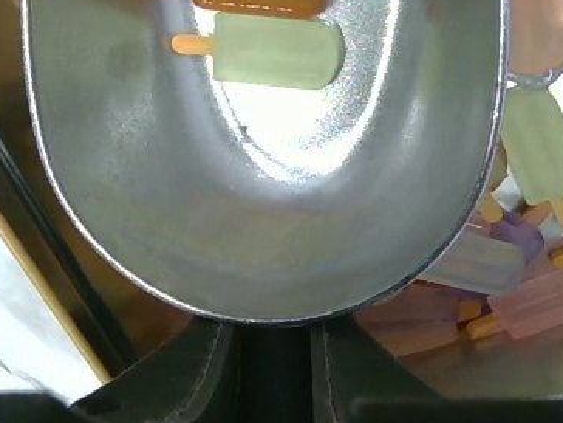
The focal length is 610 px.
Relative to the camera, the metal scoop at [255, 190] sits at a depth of 12.6 centimeters.
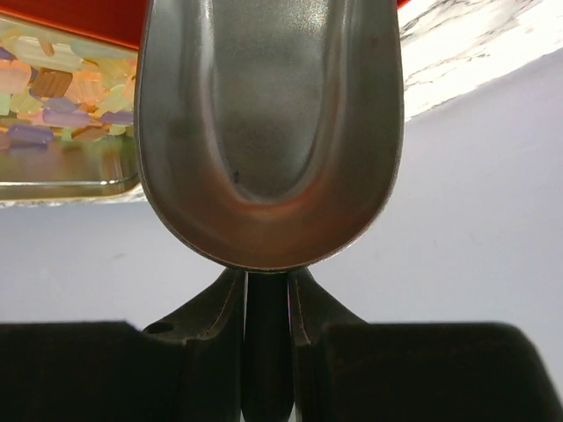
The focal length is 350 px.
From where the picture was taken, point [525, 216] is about 38.6 centimeters away.
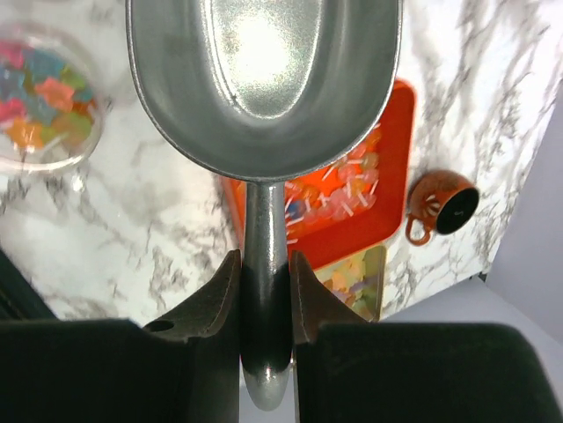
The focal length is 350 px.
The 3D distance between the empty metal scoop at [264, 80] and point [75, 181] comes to 23.2 centimeters.
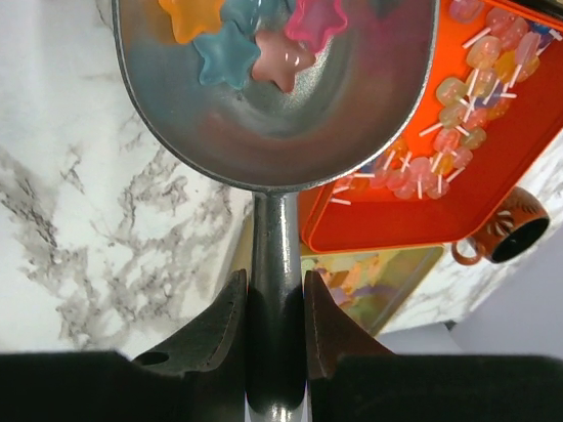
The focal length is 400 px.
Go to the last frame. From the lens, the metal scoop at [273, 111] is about 12.8 centimeters away.
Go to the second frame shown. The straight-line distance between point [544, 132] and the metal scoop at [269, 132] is 39.1 centimeters.
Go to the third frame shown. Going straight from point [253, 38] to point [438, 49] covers 31.7 centimeters.
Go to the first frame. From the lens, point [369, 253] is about 10.8 centimeters away.
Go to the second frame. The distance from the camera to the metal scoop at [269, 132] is 11.4 centimeters.
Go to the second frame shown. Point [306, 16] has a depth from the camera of 10.4 centimeters.
